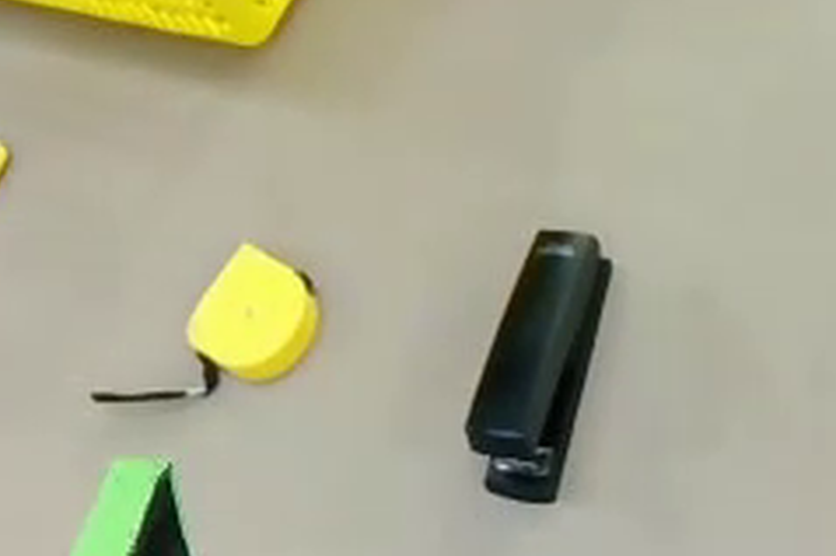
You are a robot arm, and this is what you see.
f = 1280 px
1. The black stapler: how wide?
Roughly 42 millimetres.
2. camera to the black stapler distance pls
Roughly 532 millimetres.
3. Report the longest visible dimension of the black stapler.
Roughly 119 millimetres.
